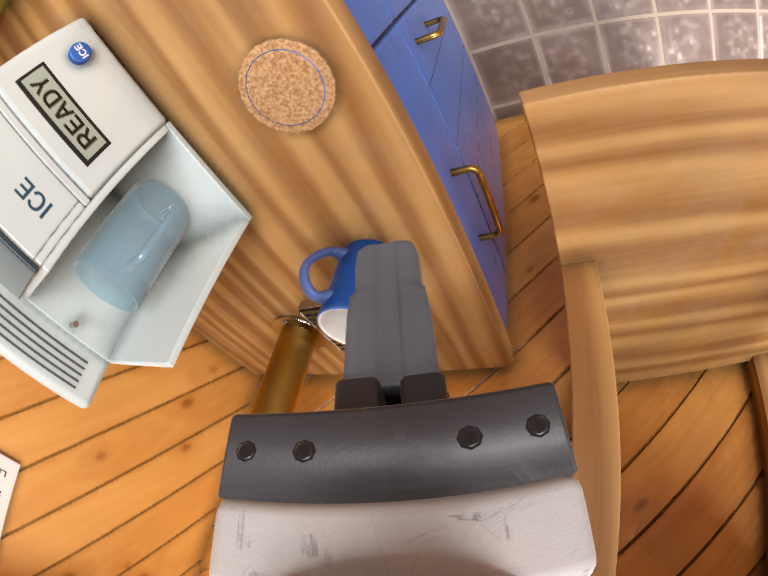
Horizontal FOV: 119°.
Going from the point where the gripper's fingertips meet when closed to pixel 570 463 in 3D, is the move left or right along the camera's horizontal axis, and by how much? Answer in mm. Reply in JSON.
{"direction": "right", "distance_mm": 31}

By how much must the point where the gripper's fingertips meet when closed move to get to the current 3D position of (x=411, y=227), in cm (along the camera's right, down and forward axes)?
(2.7, -5.3, 24.6)

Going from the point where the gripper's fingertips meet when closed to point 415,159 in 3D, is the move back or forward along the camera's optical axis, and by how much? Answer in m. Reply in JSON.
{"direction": "forward", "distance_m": 0.179}

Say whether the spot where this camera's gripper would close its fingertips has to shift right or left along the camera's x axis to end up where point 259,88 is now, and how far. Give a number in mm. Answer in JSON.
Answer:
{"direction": "left", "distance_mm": 106}

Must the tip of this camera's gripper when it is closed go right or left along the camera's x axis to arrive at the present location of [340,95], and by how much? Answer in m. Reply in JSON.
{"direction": "left", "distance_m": 0.037}

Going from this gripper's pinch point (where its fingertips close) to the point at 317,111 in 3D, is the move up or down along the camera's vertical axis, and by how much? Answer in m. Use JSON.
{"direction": "up", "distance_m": 0.137}

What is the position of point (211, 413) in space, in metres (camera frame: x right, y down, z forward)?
(-0.388, 0.282, 0.736)

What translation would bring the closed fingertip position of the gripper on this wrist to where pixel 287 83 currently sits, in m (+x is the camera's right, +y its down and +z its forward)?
(-0.080, -0.156, 0.131)

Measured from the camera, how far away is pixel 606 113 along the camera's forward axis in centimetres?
19.1

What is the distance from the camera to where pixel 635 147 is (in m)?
0.202

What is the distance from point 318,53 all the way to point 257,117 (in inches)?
3.40

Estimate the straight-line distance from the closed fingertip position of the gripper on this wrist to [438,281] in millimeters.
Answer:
314

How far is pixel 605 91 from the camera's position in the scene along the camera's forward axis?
0.590 ft

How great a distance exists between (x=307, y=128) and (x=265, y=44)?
0.084 metres

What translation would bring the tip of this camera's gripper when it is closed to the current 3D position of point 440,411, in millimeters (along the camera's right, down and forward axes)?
(9, 33, -63)

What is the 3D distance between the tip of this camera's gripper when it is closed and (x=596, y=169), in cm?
19.5

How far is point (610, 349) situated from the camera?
0.242 m

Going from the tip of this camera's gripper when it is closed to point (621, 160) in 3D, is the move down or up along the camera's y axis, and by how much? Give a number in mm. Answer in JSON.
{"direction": "up", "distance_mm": 81}

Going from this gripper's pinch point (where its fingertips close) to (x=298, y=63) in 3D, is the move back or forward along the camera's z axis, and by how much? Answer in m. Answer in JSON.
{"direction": "forward", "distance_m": 0.115}

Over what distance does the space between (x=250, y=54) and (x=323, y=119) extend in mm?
84
